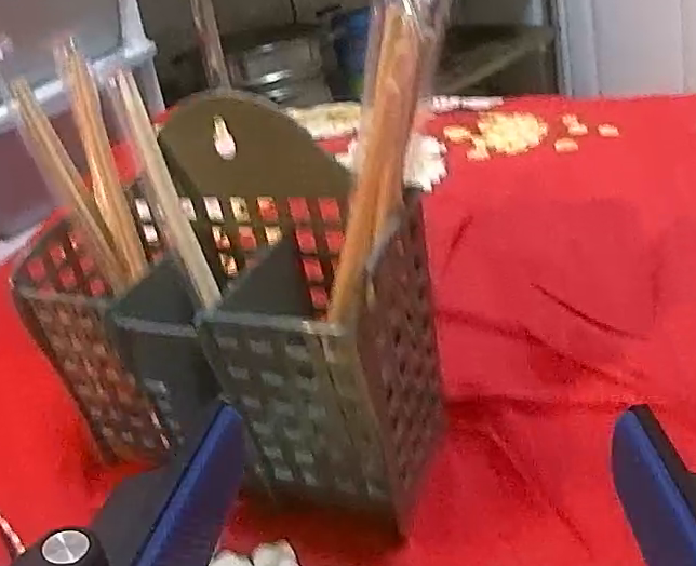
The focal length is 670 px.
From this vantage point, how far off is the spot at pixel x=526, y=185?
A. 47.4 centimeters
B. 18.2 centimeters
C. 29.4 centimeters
A

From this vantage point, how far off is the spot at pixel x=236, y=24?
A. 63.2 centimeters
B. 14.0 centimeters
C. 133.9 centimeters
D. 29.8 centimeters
C

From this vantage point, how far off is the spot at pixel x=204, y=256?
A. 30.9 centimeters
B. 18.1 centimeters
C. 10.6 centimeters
A

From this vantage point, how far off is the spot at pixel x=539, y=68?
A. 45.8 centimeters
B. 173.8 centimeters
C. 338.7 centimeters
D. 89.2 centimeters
B

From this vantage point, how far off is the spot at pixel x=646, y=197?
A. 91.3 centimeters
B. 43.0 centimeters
B

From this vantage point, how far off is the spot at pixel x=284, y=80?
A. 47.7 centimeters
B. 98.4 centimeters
B

